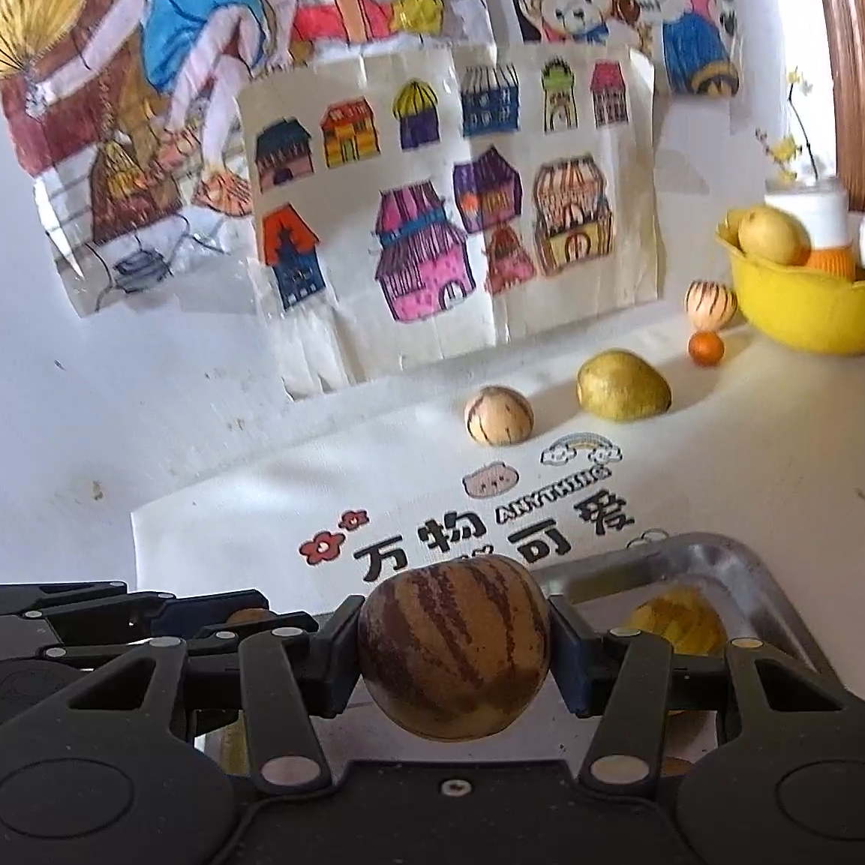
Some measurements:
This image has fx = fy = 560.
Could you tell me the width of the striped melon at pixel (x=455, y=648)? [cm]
4.1
